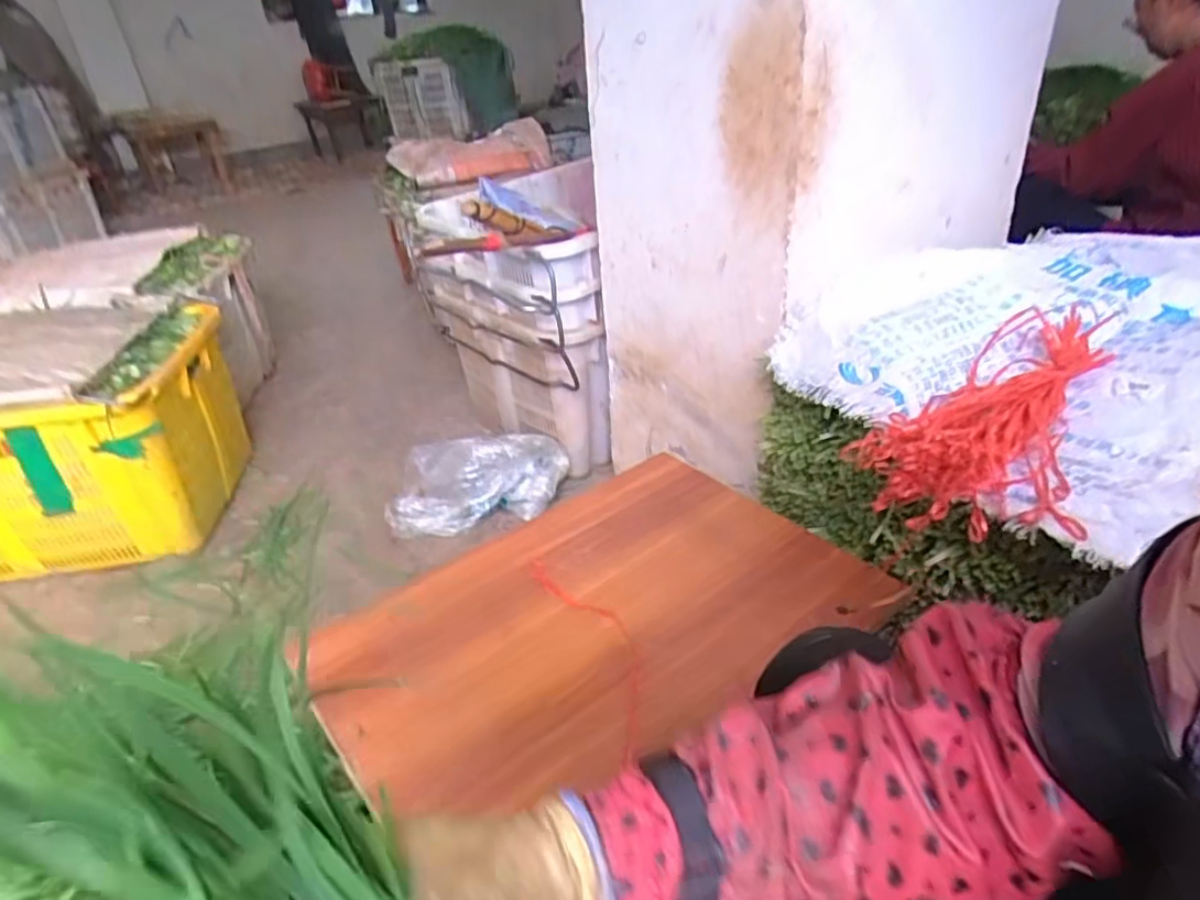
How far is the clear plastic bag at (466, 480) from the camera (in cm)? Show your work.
Opposite edges: (388, 504), (567, 476)
True size ≈ 35.2 cm
Size in the image = √((567 − 388)² + (504 − 476)²) = 181 px
Focal length ≈ 700 px
Depth = focal length × true size ÷ size in the image = 700 × 35.2 ÷ 181 = 136.1 cm
